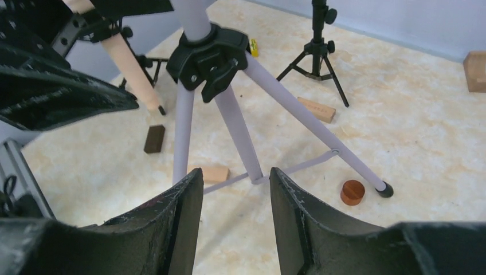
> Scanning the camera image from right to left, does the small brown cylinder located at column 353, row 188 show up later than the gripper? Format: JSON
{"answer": "no"}
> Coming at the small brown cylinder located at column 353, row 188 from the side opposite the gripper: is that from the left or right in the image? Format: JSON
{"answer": "right"}
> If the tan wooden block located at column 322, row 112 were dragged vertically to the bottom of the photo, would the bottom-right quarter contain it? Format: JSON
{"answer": "yes"}
